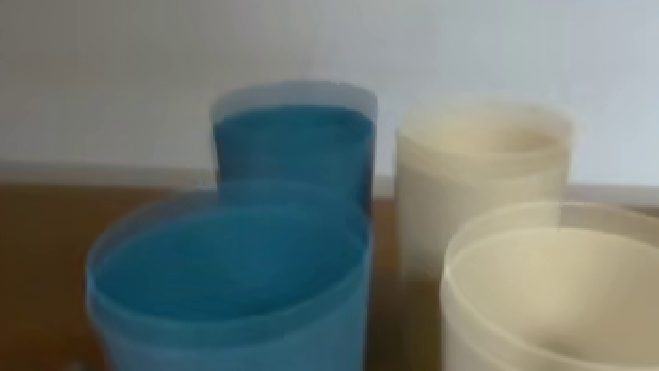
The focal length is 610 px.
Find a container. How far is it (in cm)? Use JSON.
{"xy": [595, 302], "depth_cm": 22.8}
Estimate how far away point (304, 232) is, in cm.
24.1
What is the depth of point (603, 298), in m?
0.226
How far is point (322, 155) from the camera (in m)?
0.299
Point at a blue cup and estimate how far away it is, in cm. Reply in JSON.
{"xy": [230, 270], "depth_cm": 24.7}
